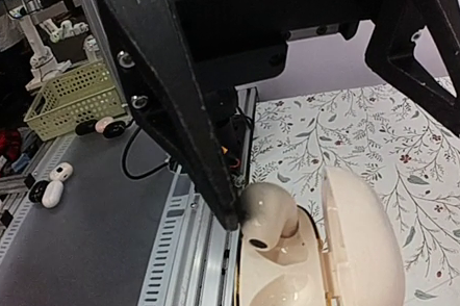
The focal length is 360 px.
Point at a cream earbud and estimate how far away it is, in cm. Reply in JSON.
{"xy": [270, 206], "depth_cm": 9.2}
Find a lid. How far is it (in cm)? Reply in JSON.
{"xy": [364, 261], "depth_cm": 7.0}
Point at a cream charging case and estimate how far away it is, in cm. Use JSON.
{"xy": [290, 284], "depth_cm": 8.4}
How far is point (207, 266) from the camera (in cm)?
43.5
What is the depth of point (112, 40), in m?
0.097
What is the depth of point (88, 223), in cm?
53.5
